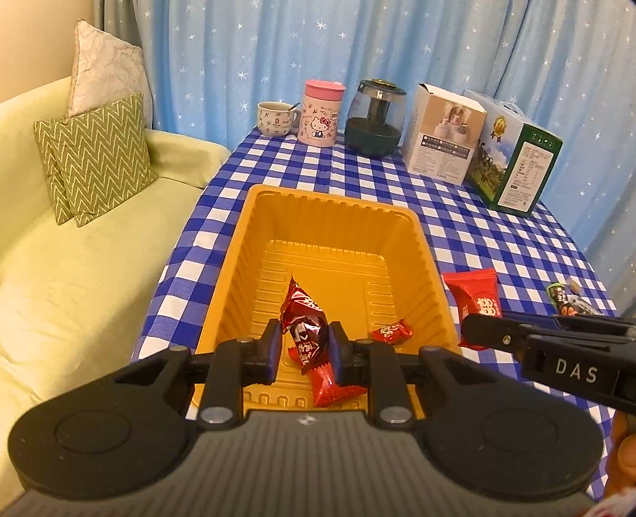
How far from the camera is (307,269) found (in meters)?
0.37

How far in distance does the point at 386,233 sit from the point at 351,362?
316mm

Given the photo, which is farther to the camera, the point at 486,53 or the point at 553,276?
the point at 486,53

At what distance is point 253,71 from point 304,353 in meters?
1.01

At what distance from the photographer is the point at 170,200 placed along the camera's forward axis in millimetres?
969

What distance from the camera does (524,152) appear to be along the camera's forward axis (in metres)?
0.48

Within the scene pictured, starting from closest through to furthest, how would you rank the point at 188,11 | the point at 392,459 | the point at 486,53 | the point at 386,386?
the point at 392,459, the point at 386,386, the point at 486,53, the point at 188,11

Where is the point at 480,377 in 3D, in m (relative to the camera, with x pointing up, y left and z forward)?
(-0.035, -0.048, 0.075)

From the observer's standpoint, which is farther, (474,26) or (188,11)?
(188,11)

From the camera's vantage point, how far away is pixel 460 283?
0.20 m

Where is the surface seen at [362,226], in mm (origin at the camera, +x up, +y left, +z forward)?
(41, -58, 391)

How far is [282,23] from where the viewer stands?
0.74 m

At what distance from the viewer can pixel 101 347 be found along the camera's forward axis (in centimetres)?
60.2

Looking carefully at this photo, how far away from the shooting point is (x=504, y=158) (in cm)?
51.0

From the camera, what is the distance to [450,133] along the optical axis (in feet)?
1.83

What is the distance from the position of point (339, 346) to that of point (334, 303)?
0.772ft

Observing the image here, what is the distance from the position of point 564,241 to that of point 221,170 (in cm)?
76.5

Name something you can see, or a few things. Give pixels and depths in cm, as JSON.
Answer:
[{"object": "dark jar", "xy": [374, 119], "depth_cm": 62.1}, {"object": "red packet", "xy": [477, 295], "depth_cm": 19.0}, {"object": "pink tumbler", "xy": [321, 113], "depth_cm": 60.4}, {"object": "orange plastic tray", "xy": [249, 256], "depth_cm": 31.5}, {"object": "yellow sofa", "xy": [69, 281], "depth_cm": 65.1}, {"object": "dark red candy wrapper", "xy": [305, 318], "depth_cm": 15.6}]
